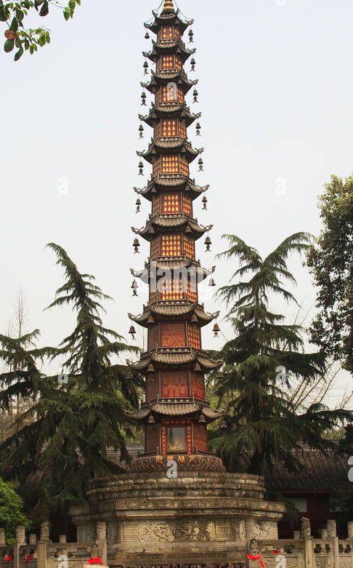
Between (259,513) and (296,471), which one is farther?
(296,471)

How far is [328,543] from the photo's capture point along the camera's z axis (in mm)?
22515

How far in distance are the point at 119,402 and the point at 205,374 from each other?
3697 millimetres

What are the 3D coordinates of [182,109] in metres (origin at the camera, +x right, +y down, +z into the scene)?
(0.24, -6.79, 34.73)

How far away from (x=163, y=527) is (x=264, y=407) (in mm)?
8165

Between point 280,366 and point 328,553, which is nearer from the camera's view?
point 328,553

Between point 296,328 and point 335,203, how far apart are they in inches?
236

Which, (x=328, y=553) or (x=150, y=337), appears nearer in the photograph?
(x=328, y=553)

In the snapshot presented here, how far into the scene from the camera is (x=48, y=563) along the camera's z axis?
2132 centimetres

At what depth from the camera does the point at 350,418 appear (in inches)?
1325

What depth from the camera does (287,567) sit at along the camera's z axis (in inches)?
835

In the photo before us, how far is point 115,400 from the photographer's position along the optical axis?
3289cm

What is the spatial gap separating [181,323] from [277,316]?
5281mm

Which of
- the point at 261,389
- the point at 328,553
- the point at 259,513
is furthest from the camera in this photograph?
the point at 261,389

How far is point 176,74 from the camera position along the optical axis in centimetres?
3556

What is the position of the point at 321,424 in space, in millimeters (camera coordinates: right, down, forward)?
(5556, 5376, 33730)

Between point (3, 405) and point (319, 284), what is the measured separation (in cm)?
1254

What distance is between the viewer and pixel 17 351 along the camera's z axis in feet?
109

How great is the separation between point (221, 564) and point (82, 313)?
15.0 m

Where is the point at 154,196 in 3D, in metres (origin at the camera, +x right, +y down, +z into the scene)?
(-0.85, -3.35, 34.20)

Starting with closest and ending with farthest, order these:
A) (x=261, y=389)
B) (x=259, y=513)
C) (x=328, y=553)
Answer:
(x=328, y=553) → (x=259, y=513) → (x=261, y=389)

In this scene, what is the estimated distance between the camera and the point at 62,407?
1268 inches

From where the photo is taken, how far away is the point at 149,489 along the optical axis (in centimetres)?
2768
